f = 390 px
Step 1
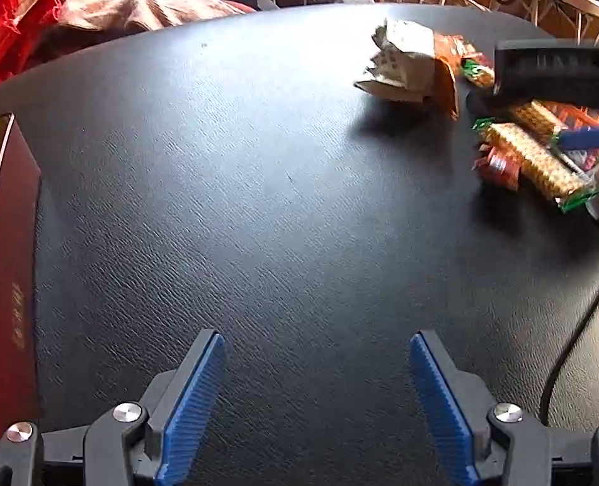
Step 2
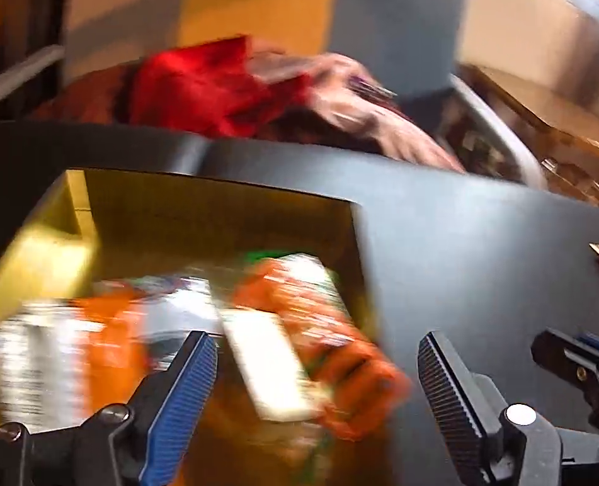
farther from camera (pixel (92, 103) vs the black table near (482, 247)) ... Pixel (92, 103)
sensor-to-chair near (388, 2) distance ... 0.842 meters
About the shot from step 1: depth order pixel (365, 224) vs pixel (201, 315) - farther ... Pixel (365, 224)
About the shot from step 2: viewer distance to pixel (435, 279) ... 0.367 meters
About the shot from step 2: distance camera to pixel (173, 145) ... 0.481 meters
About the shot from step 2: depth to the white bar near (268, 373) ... 0.194 meters
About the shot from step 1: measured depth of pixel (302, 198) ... 0.235 meters
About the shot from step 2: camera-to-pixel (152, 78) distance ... 0.693 meters
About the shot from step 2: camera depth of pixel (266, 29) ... 0.867 meters
